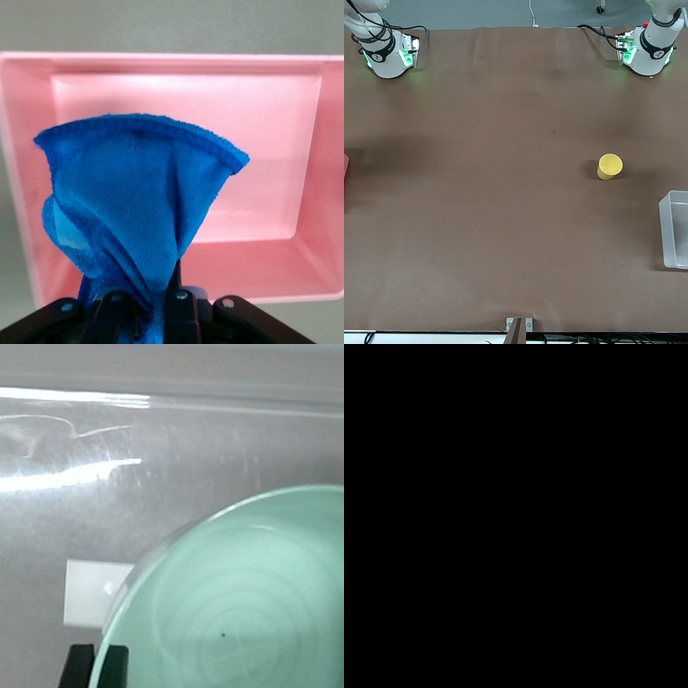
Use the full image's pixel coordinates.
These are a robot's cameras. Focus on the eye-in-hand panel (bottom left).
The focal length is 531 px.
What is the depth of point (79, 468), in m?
0.292
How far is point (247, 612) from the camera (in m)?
0.185
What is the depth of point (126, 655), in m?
0.155
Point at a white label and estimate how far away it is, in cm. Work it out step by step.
Location: (87, 591)
Endpoints: (94, 629), (99, 562)
Span in pixels = sqrt((99 - 94)^2 + (629 - 562)^2) = 67 px
Physical span: about 3.7 cm
Depth = focal length * physical span / span in pixels = 531 * 3.7 / 67 = 29.3 cm
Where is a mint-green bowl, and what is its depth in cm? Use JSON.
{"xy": [310, 642], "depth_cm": 18.6}
